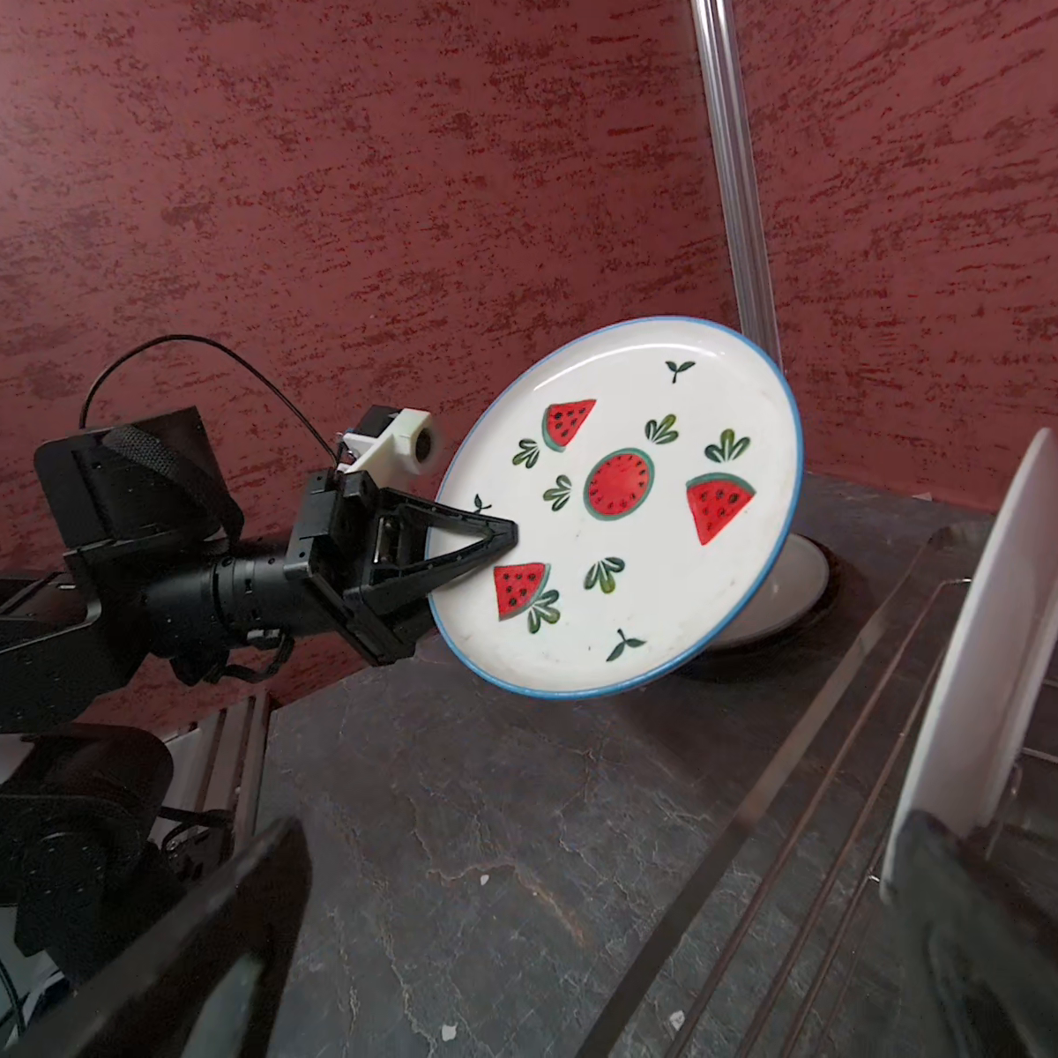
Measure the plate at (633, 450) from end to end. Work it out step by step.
Physical size ≈ 19.9 cm
Opposite edges: (463, 660), (766, 357)
Size in the image = √((766 − 463)² + (660 − 357)²) = 429 px
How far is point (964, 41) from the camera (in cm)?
49.2
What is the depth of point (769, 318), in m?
0.813
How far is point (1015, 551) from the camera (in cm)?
19.3
